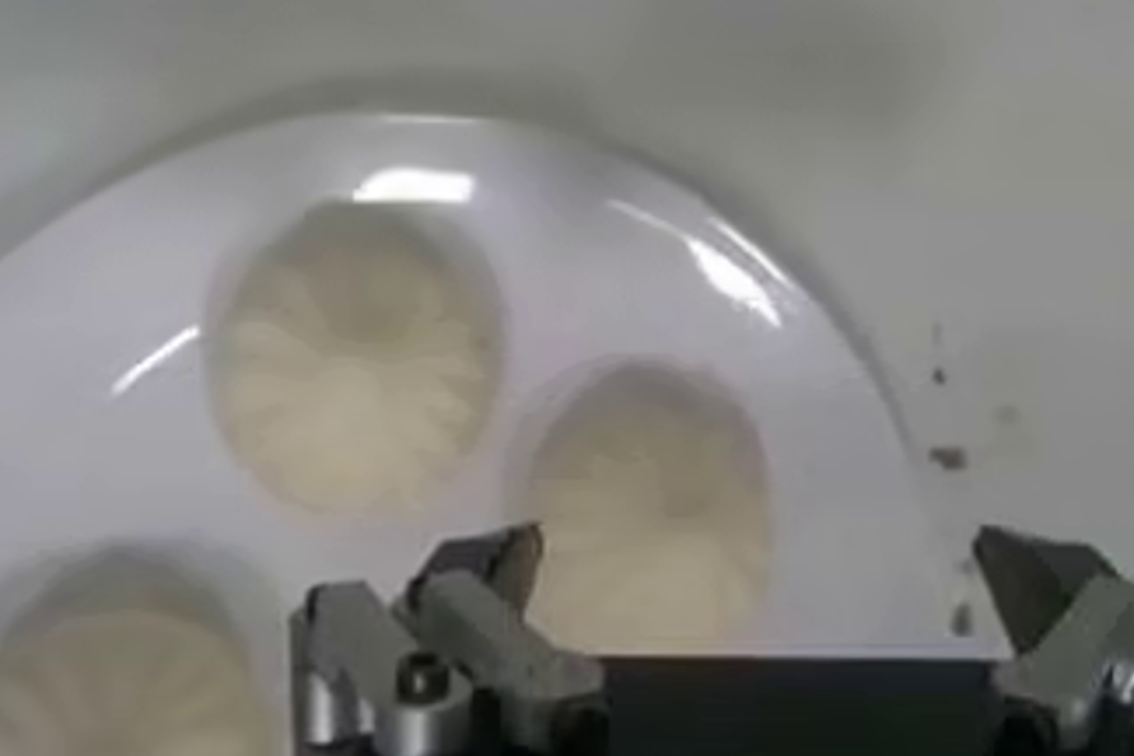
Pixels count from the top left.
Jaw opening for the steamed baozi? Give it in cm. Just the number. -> 8.2
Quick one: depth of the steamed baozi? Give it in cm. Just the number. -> 34.0
